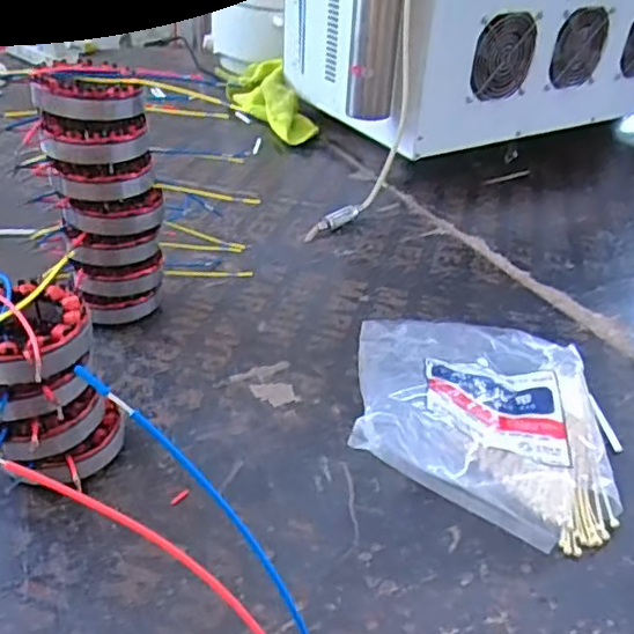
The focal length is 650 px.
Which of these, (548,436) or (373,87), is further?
(373,87)

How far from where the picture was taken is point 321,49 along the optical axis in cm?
101.5

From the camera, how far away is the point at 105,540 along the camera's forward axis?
1.406 ft

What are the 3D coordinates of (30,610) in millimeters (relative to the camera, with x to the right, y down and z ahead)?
(-169, 173, 385)

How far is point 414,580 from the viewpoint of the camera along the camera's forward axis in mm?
420

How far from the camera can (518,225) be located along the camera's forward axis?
0.857 metres

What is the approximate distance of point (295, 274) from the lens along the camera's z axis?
72.5 centimetres

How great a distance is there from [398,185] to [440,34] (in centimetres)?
20.6

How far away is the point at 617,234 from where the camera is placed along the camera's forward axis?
86.4 cm

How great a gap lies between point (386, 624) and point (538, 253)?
1.733 ft

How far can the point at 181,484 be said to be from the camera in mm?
470

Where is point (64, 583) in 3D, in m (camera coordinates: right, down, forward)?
(-0.155, 0.164, 0.401)

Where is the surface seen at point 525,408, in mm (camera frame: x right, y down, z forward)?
(170, 75, 533)

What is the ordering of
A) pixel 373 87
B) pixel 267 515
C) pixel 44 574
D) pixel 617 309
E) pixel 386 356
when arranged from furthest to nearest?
pixel 373 87
pixel 617 309
pixel 386 356
pixel 267 515
pixel 44 574

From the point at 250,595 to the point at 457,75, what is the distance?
72.0cm

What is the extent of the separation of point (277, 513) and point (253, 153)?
668 mm

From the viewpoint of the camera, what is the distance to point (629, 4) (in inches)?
38.28

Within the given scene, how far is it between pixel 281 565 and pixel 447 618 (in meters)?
0.108

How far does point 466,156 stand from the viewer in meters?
1.034

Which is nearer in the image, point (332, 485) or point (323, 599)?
point (323, 599)

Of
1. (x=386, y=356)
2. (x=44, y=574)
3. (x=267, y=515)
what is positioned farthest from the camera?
(x=386, y=356)

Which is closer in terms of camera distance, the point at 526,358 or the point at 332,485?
the point at 332,485

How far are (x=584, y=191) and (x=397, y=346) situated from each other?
54.3 cm
